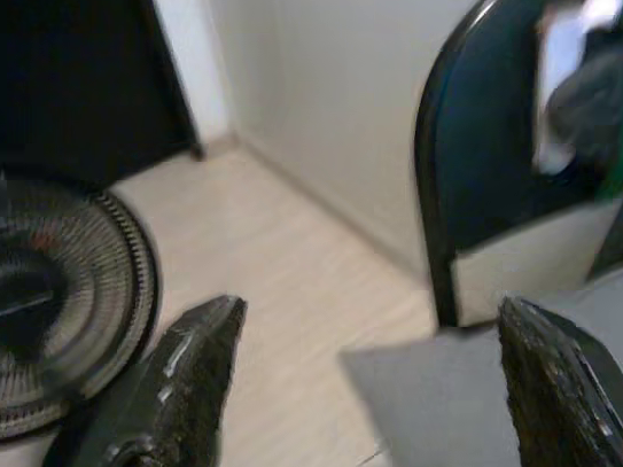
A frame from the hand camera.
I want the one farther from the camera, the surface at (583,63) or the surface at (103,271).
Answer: surface at (103,271)
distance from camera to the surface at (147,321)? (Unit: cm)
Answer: 62.4
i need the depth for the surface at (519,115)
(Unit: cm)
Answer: 31.0
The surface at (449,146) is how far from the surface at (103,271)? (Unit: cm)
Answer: 46.2
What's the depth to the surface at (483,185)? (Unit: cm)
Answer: 32.6
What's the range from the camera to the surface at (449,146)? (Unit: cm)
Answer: 31.7
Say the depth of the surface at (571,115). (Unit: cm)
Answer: 28.9
